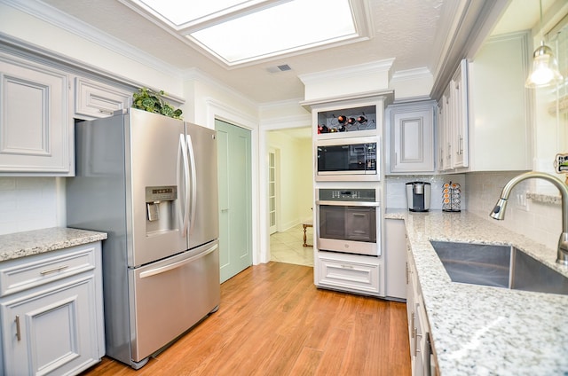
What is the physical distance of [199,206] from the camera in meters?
2.26

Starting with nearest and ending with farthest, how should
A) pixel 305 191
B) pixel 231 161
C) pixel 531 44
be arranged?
pixel 531 44 < pixel 231 161 < pixel 305 191

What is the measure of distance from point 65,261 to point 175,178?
0.85m

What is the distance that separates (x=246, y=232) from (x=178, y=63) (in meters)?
2.31

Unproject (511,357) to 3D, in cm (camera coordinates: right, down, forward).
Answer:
(47, 35, 54)

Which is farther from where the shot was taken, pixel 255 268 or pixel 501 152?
pixel 255 268

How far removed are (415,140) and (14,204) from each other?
3.66m

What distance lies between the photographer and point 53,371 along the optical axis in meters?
1.57

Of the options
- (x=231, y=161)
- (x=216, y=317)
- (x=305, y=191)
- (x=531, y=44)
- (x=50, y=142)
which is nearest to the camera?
(x=531, y=44)

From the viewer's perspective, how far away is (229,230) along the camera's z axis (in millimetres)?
3434

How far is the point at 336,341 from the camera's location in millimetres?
2084

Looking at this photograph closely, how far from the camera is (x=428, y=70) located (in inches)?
112

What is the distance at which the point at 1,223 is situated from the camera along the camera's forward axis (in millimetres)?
1780

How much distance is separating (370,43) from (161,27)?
176 centimetres

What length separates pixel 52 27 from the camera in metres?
1.86

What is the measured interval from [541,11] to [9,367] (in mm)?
3341

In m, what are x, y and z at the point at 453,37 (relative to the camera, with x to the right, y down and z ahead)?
(1.14, -1.01, 1.74)

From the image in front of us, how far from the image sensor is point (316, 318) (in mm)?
2424

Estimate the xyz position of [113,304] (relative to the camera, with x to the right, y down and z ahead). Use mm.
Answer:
(-1217, 831, 1851)

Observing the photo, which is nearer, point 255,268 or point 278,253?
point 255,268

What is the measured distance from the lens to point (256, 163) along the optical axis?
13.0 ft

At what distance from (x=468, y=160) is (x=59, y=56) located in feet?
9.32

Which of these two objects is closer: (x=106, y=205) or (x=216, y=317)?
(x=106, y=205)
